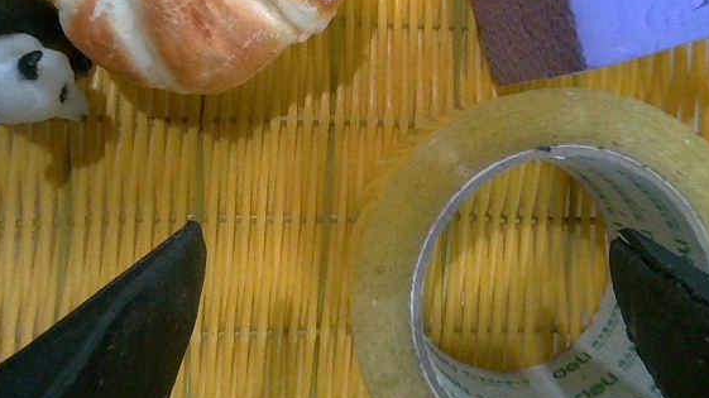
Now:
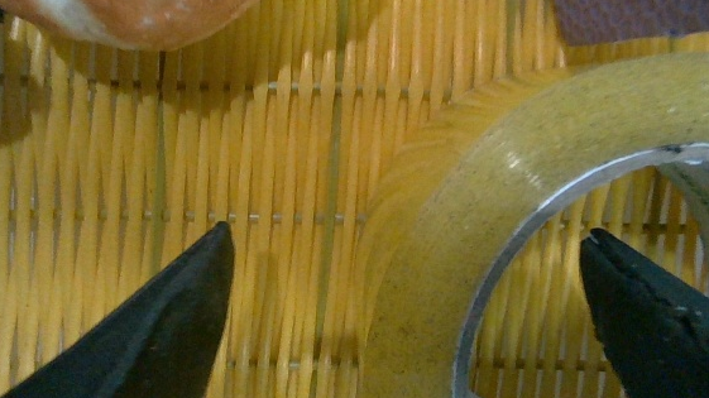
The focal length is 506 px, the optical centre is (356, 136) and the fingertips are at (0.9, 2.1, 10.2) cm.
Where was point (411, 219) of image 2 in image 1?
[380, 198]
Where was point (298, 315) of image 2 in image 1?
[304, 293]
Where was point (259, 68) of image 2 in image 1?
[274, 106]
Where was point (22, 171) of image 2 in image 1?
[96, 186]
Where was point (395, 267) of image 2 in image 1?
[370, 228]
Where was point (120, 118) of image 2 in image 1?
[171, 144]
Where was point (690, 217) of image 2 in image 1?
[597, 212]
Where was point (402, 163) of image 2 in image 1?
[379, 173]
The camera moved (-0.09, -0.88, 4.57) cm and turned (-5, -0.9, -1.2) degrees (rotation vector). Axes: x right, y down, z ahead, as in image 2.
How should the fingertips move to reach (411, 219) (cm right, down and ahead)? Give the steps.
In image 1: (380, 198)
Lens distortion: small
Corrected for the turn = (380, 198) rotated by (5, 0.9, 1.2) degrees = (387, 154)
Shift in y = 154 - 219 = -65 px
Pixels from centre = 154 - 136 = 18 px
Depth = (focal length · move down - pixels from centre · move ahead) / shift = (506 · (-0.88) - 18 · 4.57) / (-65) = (-445.28 - 82.26) / (-65) = -527.54 / (-65) = 8.1 cm
Right of the camera = (x - centre x) · depth / focal length = (411 - 356) · 8.1 / 506 = 0.9 cm
Down from the camera = (y - centre y) · depth / focal length = (219 - 136) · 8.1 / 506 = 1.3 cm
From the fingertips = (right, down, depth) - fingertips = (0.9, 1.3, 8.1) - (0.9, 2.1, 10.2) = (0.0, -0.8, -2.1) cm
Between the fingers? maybe
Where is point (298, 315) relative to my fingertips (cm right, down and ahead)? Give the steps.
In image 1: (304, 293)
Lens distortion: small
Corrected for the turn = (304, 293) rotated by (5, 0.9, 1.2) degrees = (310, 245)
Shift in y = 245 - 315 = -70 px
Pixels from centre = 245 - 136 = 109 px
Depth = (focal length · move down - pixels from centre · move ahead) / shift = (506 · (-0.88) - 109 · 4.57) / (-70) = (-445.28 - 498.13) / (-70) = -943.41 / (-70) = 13.5 cm
Right of the camera = (x - centre x) · depth / focal length = (298 - 356) · 13.5 / 506 = -1.5 cm
Down from the camera = (y - centre y) · depth / focal length = (315 - 136) · 13.5 / 506 = 4.8 cm
From the fingertips = (right, down, depth) - fingertips = (-1.5, 4.8, 13.5) - (0.9, 2.1, 10.2) = (-2.4, 2.7, 3.3) cm
Between the fingers? no
